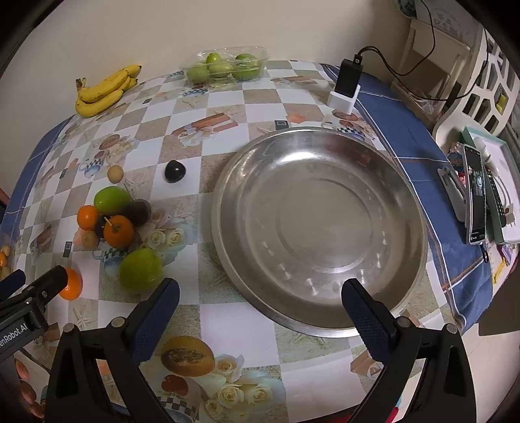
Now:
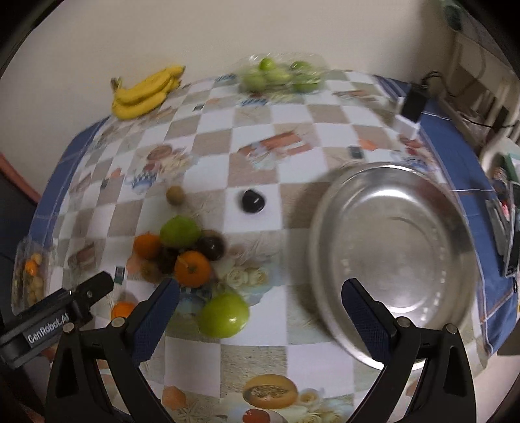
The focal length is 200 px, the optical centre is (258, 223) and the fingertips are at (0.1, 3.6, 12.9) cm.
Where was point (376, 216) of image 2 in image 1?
[297, 178]
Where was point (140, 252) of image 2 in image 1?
[81, 223]
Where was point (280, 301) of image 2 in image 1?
[193, 258]
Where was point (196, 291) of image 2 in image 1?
[123, 254]
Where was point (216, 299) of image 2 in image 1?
[131, 253]
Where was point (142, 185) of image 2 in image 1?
[92, 170]
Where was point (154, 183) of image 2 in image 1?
[102, 166]
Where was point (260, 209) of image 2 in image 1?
[181, 177]
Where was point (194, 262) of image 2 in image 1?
[118, 223]
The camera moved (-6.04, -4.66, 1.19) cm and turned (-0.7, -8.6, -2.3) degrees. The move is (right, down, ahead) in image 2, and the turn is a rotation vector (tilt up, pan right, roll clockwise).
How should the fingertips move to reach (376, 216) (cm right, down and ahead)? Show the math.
Same point in image 1: (297, 178)
Lens distortion: too large to triangulate
Depth ~ 21.1 cm
Right of the camera ~ 14.2 cm
Down from the camera ~ -0.9 cm
From the fingertips = (right, down, depth) - fingertips = (14.2, -0.9, 21.1) - (0.1, 3.6, 12.9) = (14.1, -4.5, 8.2) cm
Between the fingers? no
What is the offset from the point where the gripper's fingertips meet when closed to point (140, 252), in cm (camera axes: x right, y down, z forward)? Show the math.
Same point in image 1: (81, 223)
Lens distortion: too large to triangulate
Depth ~ 20.0 cm
Right of the camera ~ -13.7 cm
Down from the camera ~ 3.3 cm
From the fingertips = (right, down, depth) - fingertips = (-13.7, 3.3, 20.0) - (0.1, 3.6, 12.9) = (-13.8, -0.3, 7.1) cm
Between the fingers? no
